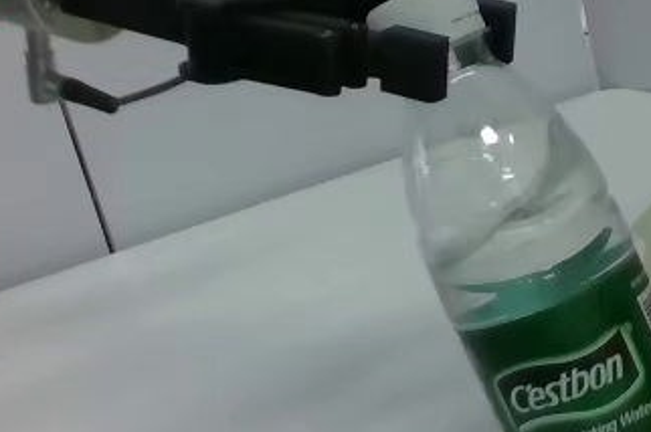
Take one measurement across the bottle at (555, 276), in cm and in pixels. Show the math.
Physical span ≈ 5.9 cm
Endpoints: (452, 320), (632, 244)
Apparent span = √((632 - 452)² + (320 - 244)²) = 195 px
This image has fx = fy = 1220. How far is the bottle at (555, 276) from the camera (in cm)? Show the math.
Distance = focal length × physical span / apparent span = 1220 × 5.9 / 195 = 36.9 cm
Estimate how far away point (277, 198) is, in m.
0.915
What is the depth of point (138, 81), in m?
0.859
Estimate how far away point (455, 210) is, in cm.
36.1
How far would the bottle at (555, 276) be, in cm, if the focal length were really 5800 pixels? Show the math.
Distance = focal length × physical span / apparent span = 5800 × 5.9 / 195 = 175.5 cm
